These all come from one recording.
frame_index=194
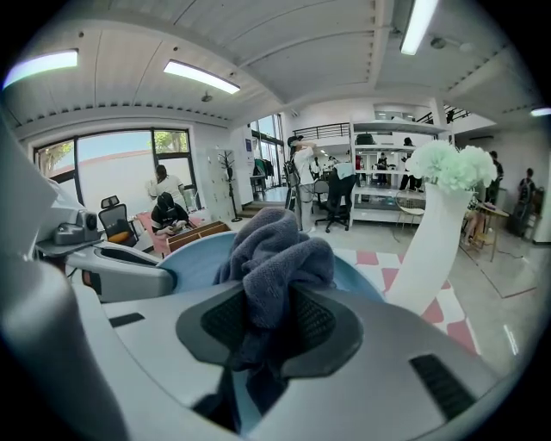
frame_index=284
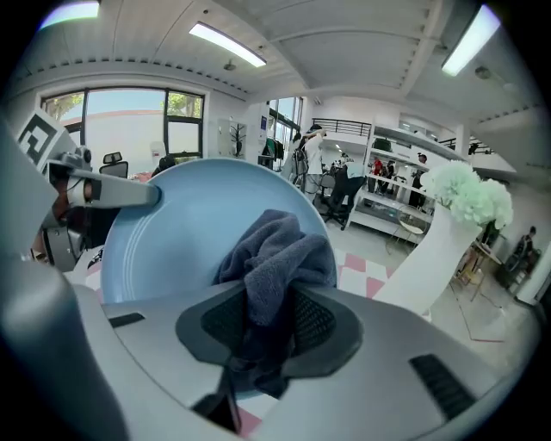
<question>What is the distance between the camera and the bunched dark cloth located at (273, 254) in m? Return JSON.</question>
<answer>{"answer_m": 0.10}</answer>
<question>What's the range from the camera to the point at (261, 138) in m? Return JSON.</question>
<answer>{"answer_m": 3.86}</answer>
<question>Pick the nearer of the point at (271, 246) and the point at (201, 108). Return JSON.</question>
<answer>{"answer": "point at (271, 246)"}</answer>
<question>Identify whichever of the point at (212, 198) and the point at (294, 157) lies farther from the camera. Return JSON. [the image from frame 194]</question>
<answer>{"answer": "point at (212, 198)"}</answer>
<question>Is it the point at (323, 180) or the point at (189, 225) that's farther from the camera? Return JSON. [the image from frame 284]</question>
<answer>{"answer": "point at (323, 180)"}</answer>
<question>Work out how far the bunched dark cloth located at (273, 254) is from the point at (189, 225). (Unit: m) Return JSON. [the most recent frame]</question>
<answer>{"answer_m": 0.12}</answer>
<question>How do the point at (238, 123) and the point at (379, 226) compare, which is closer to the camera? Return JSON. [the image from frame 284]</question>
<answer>{"answer": "point at (379, 226)"}</answer>
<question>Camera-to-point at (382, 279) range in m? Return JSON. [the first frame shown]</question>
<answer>{"answer_m": 0.24}</answer>
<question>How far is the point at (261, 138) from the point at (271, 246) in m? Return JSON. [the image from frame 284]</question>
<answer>{"answer_m": 4.55}</answer>
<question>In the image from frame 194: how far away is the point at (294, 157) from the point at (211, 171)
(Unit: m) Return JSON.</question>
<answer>{"answer_m": 1.94}</answer>
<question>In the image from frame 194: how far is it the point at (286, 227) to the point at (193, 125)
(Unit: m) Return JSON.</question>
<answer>{"answer_m": 3.80}</answer>
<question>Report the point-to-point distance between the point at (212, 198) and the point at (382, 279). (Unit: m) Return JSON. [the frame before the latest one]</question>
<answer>{"answer_m": 3.18}</answer>
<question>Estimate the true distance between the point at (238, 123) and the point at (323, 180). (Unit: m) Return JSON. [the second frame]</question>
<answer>{"answer_m": 2.31}</answer>
